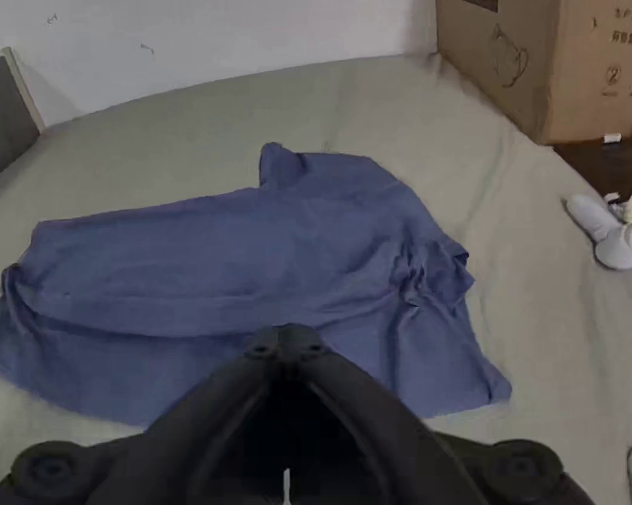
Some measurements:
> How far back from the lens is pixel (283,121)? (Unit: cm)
~66.0 centimeters
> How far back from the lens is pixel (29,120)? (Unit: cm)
~91.8 centimeters
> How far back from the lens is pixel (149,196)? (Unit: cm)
~53.4 centimeters
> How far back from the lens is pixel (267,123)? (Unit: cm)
~66.1 centimeters
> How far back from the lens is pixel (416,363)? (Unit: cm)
~29.5 centimeters
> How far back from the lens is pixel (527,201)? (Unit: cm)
~41.2 centimeters
